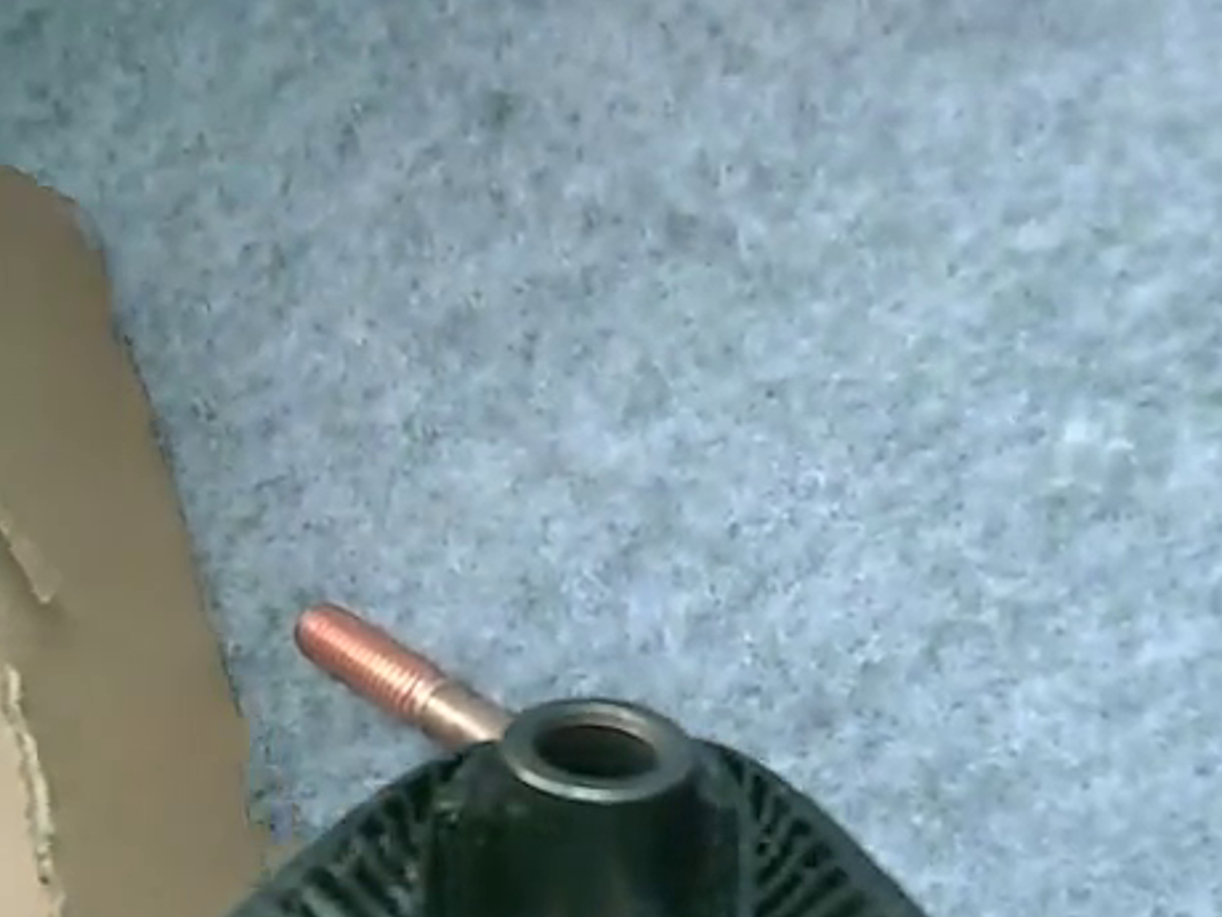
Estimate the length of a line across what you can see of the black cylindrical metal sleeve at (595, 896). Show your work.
Real span ≈ 1.6 cm
Endpoints: (503, 892), (670, 901)
Span in the image = √((670 − 503)² + (901 − 892)²) = 167 px
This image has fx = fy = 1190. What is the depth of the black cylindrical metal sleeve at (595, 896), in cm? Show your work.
Depth = focal length × real span / span in the image = 1190 × 1.6 / 167 = 11.4 cm
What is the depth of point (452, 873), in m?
0.11
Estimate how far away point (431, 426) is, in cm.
19.6
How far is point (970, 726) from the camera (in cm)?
15.9
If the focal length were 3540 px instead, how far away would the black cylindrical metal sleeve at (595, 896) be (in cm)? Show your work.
Depth = focal length × real span / span in the image = 3540 × 1.6 / 167 = 33.9 cm
